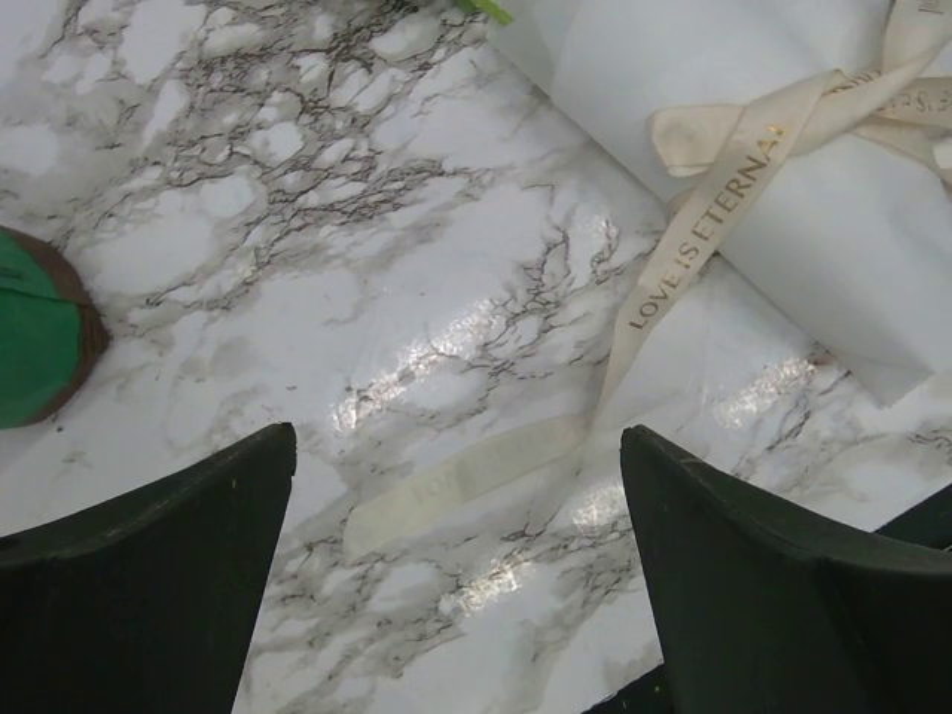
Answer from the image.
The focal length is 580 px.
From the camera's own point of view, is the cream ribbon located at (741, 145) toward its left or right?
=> right
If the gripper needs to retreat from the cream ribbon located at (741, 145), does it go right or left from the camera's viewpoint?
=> left
